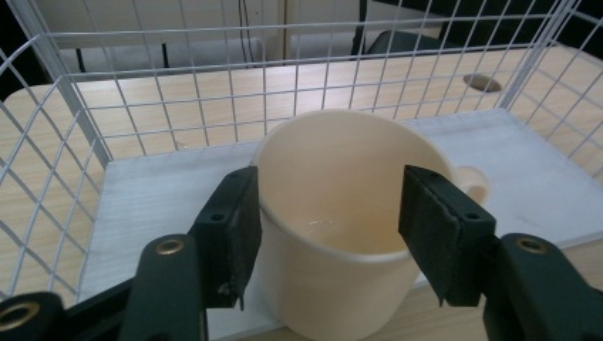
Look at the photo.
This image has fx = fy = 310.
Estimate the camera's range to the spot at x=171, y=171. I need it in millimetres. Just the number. 248
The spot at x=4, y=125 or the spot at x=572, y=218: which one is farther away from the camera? spot at x=4, y=125
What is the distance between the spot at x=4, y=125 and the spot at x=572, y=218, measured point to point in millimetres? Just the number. 499
